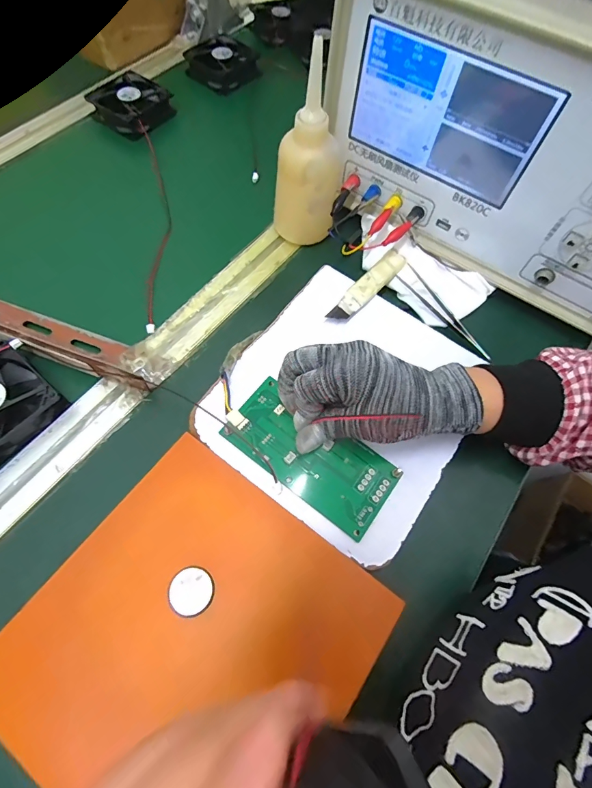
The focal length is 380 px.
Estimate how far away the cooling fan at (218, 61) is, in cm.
53.8
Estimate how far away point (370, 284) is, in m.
0.368
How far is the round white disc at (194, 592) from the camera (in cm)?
25.6
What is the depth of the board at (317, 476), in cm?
30.3
